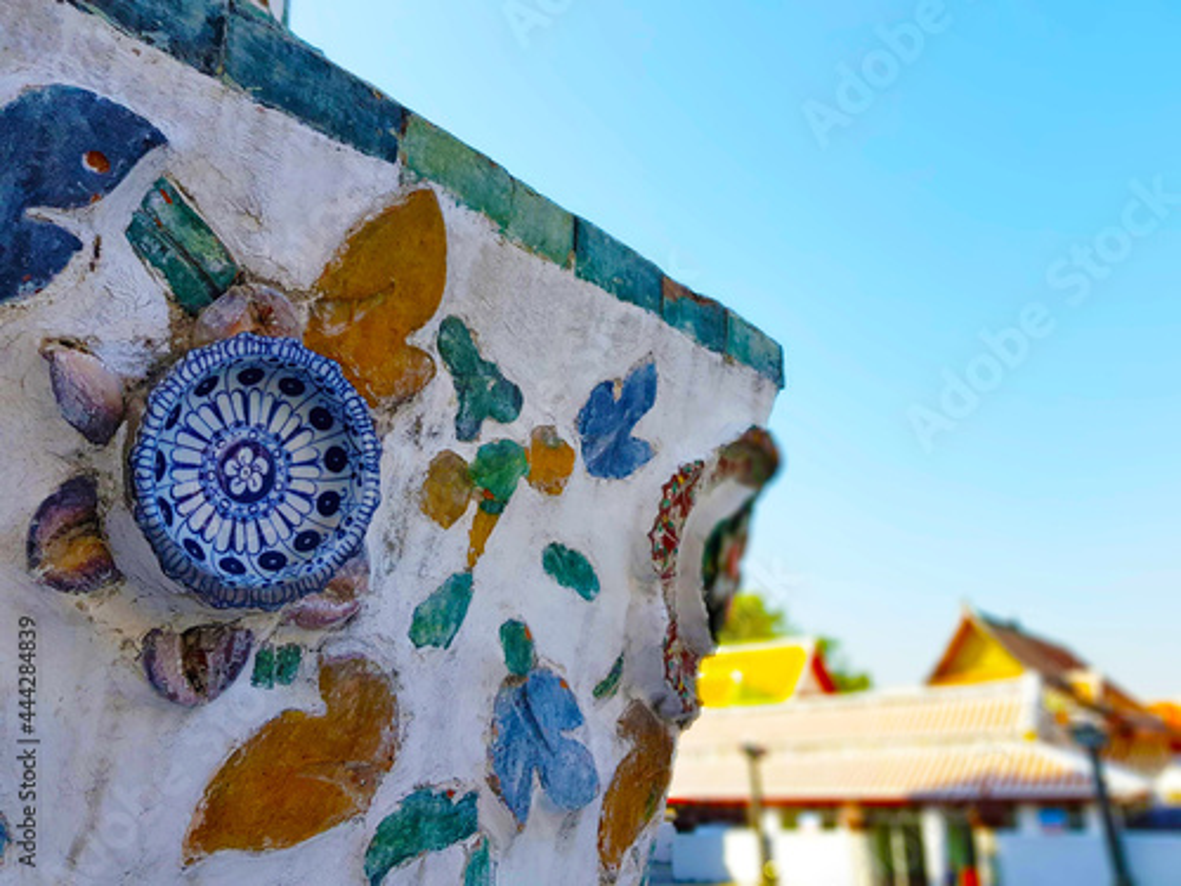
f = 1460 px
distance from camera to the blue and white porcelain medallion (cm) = 55.3
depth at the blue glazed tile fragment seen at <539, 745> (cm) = 68.3
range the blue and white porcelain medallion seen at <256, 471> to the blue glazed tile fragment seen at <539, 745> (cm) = 21.1
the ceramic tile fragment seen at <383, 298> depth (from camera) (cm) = 61.5
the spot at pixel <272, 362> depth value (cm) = 54.8
